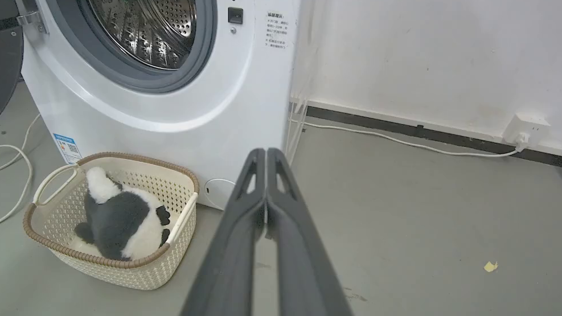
(1) How far does pixel (453,218) sit from the grey floor seen at (409,233)?
A) 25.8 cm B) 14.6 cm
Solution: B
(2) How far is the grey floor seen at (409,233) from where the picture was taken?
A) 39.1 cm B) 72.0 cm C) 132.6 cm
Solution: B
(3) Work out how far pixel (171,3) is from the camera's viewpoint.
A) 45.6 cm B) 28.0 cm
Solution: A
(4) What's the distance between the wall socket seen at (526,128) and pixel (171,3)?
A) 147.1 cm B) 73.4 cm C) 103.9 cm
Solution: C
